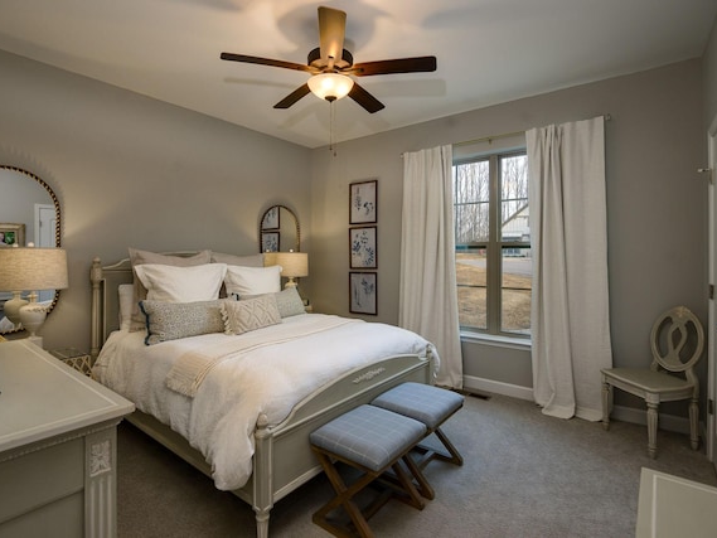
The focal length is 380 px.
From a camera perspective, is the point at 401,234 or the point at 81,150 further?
the point at 401,234

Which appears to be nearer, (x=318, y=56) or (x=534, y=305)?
(x=318, y=56)

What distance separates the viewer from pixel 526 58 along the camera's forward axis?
2750 mm

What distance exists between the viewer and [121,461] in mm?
2376

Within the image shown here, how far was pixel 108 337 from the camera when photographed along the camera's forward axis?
2.87 meters

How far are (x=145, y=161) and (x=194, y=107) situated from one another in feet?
2.33

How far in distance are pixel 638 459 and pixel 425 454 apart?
138cm

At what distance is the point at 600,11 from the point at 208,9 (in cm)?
226

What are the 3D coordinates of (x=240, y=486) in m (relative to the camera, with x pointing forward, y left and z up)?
(1.67, 0.53, -0.97)

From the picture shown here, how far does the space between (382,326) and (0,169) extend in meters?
2.86

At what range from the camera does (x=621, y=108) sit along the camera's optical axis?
3025 mm

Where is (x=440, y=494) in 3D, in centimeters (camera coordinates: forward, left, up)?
(211, -45, -125)

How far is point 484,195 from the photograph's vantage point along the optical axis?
12.5ft

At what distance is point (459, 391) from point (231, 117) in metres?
3.51

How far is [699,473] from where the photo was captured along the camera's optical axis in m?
2.32

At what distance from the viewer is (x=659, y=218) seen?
2904 mm

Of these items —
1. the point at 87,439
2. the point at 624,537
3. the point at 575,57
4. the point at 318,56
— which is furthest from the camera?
the point at 575,57

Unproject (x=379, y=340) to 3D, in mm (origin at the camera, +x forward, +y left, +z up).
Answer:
(2550, -141, -483)

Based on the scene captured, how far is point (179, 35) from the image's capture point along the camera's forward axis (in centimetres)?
238

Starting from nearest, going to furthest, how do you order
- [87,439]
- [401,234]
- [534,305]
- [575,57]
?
[87,439]
[575,57]
[534,305]
[401,234]

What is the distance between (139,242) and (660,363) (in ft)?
13.8

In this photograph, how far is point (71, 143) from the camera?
110 inches

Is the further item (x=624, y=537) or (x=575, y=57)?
(x=575, y=57)
